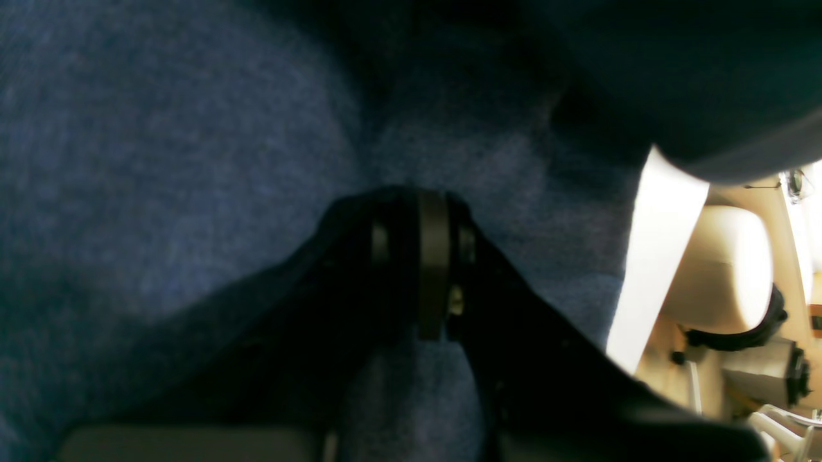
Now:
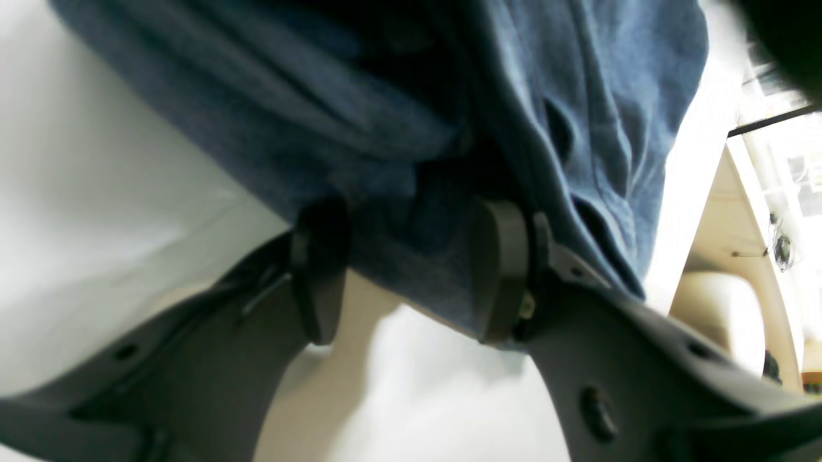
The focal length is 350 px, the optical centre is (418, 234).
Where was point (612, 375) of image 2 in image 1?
on the gripper
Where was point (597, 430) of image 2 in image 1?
on the gripper
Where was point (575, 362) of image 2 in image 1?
on the gripper
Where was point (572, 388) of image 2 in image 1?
on the gripper
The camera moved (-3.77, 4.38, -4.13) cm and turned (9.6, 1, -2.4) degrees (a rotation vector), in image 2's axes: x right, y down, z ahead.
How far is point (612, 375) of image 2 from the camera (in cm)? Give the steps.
Match in image 1: it moves with the camera, so can't triangulate
Estimated depth ~ 6.5 cm
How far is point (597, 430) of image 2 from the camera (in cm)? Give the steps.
Match in image 1: it moves with the camera, so can't triangulate
Estimated depth ~ 6.9 cm
